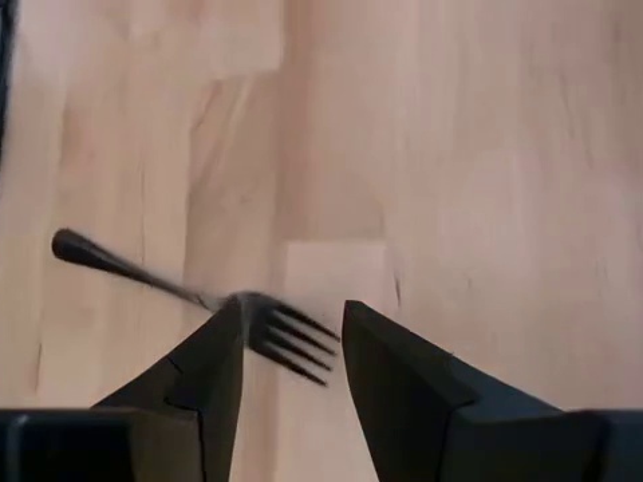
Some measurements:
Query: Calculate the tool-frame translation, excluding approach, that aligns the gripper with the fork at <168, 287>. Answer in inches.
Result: Left 2.1 in; down 1.4 in.
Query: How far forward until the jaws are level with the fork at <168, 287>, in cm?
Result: 9.1 cm.
